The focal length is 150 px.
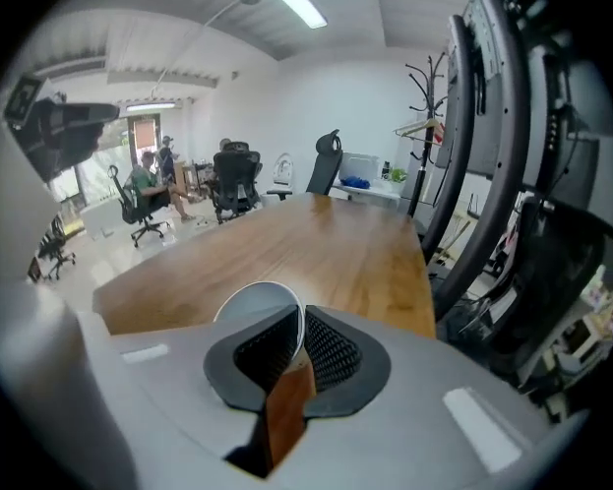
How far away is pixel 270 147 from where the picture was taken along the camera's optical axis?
2.170m

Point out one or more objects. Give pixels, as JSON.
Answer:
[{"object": "coat rack", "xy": [429, 109]}]

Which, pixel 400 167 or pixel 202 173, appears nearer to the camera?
pixel 400 167

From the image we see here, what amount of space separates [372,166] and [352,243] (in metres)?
0.958

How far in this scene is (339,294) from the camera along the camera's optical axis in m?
0.240

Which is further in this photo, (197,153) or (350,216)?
(197,153)

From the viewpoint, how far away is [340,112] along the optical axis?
1.545m

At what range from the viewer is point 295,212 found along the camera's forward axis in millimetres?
564

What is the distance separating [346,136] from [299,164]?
2.683ft

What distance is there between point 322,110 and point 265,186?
5.090 ft

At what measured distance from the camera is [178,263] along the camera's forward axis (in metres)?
0.268

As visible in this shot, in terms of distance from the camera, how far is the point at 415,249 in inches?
14.72

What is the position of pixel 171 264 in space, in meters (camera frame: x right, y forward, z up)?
(-0.301, 0.262, -0.046)

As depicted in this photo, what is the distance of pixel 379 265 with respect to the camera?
12.15 inches

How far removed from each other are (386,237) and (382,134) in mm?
1878

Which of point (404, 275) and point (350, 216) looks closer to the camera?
point (404, 275)

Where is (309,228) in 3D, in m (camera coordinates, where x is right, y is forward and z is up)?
(0.009, 0.442, 0.049)

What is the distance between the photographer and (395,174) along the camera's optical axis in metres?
0.910
